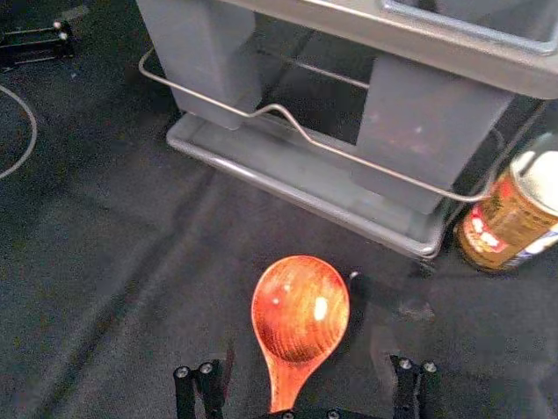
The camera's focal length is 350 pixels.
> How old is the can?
I can't tell the can's age from this photo.
> The wooden spoon at 299,308 is how far from the spot at 485,371 (inches)? Answer in a sentence.
Taking depth into account, the spot at 485,371 and the wooden spoon at 299,308 are 5.0 inches apart.
> distance camera the wooden spoon at 299,308
(in inches) Answer in a sentence.
The z-distance from the camera to the wooden spoon at 299,308 is 8.7 inches.
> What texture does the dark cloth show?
The dark cloth has soft creases and wrinkles.
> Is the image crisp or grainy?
It looks grainy and a little soft.
> Along the camera's depth axis, how much farther is the spot at 189,97 than the spot at 284,280 (inches)? Answer in a sentence.
Measured from the camera, the spot at 189,97 sits behind the spot at 284,280 by 1.7 inches.
